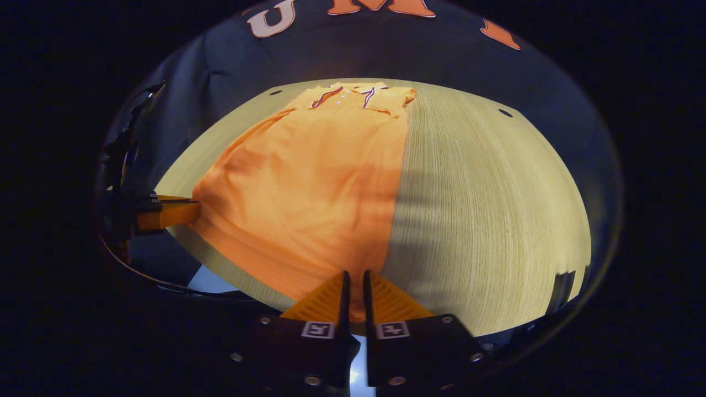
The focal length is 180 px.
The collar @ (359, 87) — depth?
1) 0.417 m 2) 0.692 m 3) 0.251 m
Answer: 1) 0.417 m
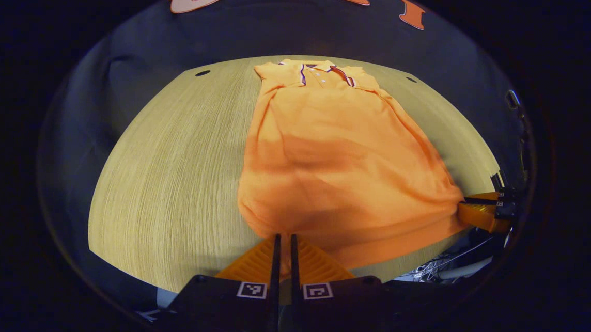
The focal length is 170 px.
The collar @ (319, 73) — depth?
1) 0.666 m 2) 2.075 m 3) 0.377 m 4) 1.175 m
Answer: 3) 0.377 m
